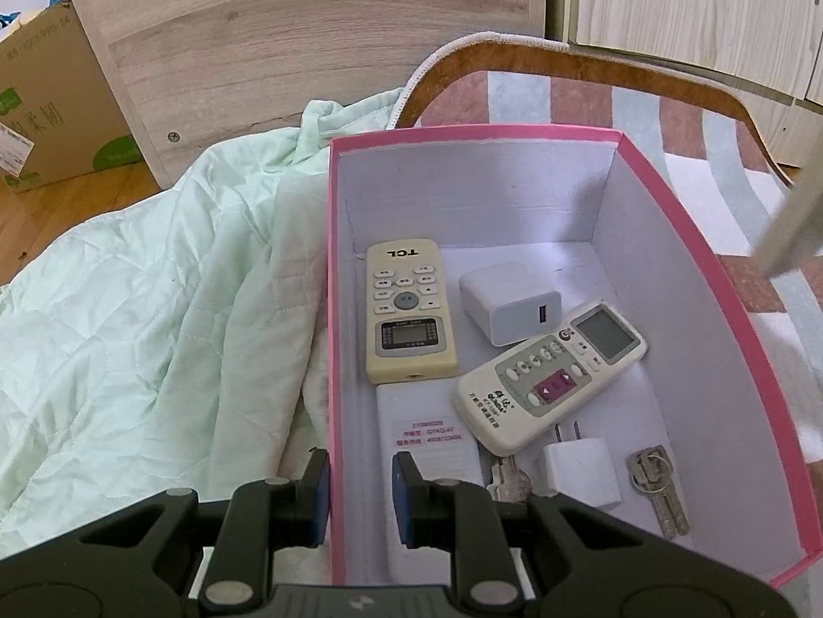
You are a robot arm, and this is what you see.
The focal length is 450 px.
Edge to edge, the cream TCL remote at (408,314) spans five centimetres.
Between the cardboard box at (42,85) and the cream TCL remote at (408,314), the one lying at greater depth is the cardboard box.
The distance from the camera to the pink box at (572,197) is twenty-nine centimetres.
Looking at the pale green quilt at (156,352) and the white remote at (519,394), the camera sits closer to the white remote.
